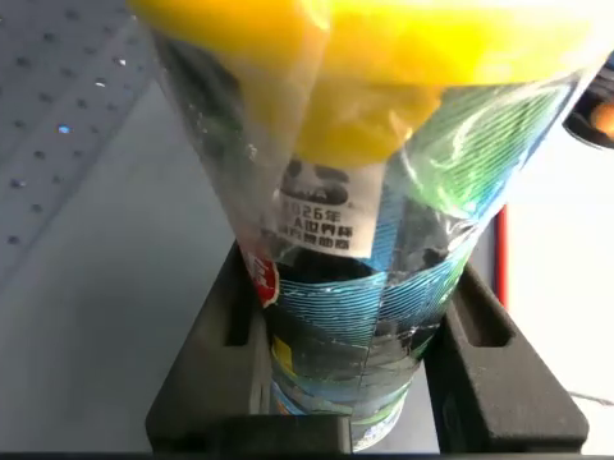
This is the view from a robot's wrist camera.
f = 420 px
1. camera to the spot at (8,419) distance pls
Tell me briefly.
21.0 cm, roughly.
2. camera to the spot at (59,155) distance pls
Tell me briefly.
Around 27.7 cm.
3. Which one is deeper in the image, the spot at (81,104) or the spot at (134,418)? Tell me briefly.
The spot at (81,104), I'd say.
